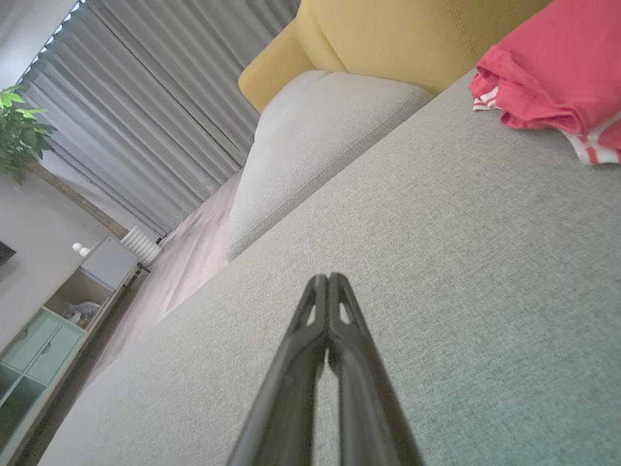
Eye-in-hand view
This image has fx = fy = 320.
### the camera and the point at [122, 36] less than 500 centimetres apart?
yes

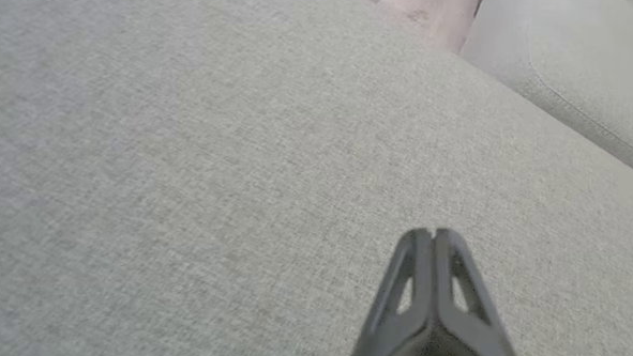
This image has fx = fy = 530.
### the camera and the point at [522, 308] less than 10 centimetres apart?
no

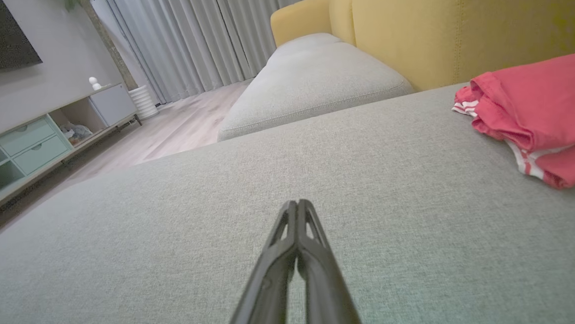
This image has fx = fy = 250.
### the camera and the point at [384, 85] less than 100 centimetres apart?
yes

